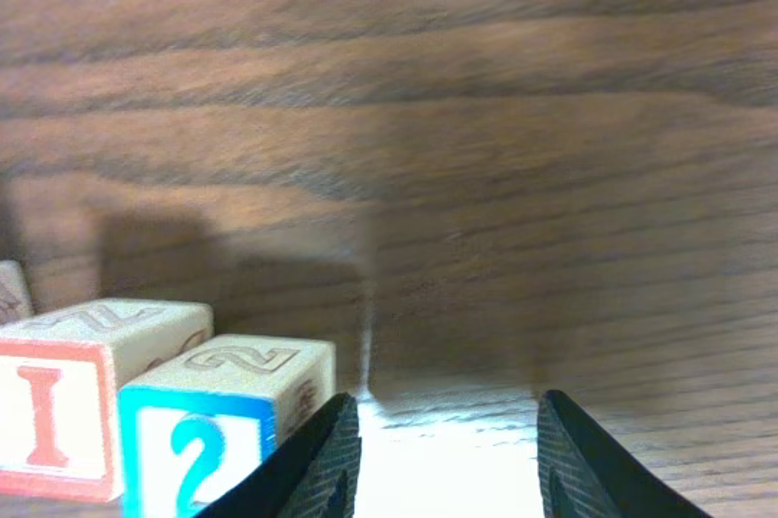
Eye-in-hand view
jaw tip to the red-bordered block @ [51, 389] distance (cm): 7.2
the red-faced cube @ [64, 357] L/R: left
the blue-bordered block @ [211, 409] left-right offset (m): 0.039 to the left
